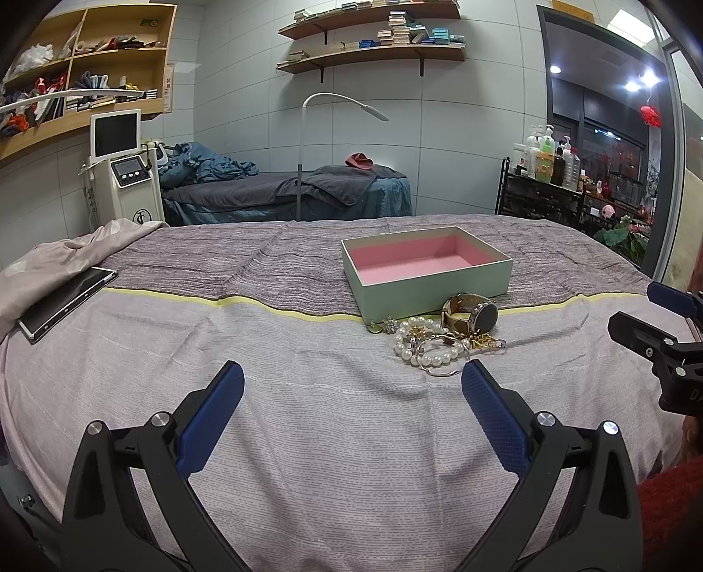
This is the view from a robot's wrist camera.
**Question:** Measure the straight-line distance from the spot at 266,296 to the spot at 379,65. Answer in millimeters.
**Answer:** 1653 mm.

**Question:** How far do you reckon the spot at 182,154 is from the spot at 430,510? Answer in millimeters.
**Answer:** 2161 mm.

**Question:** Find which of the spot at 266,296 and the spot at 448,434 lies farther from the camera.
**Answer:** The spot at 266,296.

